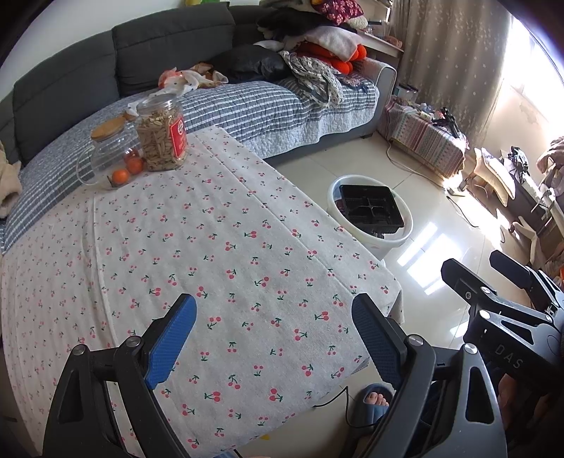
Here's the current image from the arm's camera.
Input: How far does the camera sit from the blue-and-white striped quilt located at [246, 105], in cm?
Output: 56.5 centimeters
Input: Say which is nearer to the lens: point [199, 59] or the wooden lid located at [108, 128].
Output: The wooden lid located at [108, 128]
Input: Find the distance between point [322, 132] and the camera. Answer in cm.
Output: 85.5 centimeters
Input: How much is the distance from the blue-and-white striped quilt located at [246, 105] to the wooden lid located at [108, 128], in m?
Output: 0.412 meters
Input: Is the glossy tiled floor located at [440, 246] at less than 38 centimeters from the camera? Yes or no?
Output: No
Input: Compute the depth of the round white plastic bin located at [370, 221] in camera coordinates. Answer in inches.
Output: 14.9 inches
